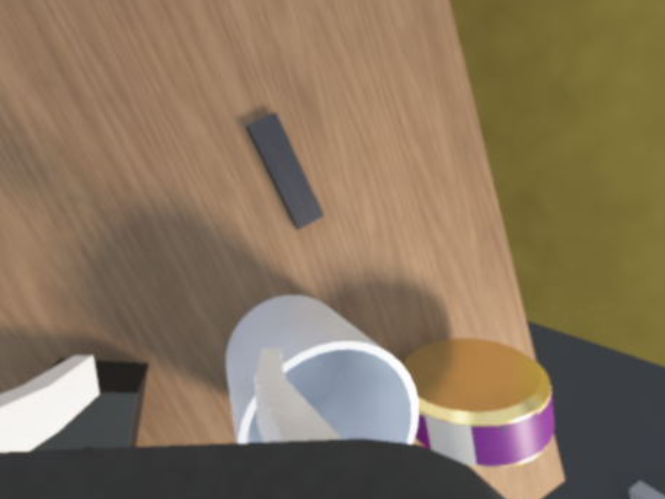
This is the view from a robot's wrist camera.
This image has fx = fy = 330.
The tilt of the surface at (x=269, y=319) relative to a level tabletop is 90°.
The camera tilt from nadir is 23°.
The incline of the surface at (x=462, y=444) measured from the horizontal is 47°.
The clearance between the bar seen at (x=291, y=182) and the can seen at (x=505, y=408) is 115 mm.
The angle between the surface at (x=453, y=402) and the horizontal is 90°.
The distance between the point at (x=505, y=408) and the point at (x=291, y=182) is 166 mm.
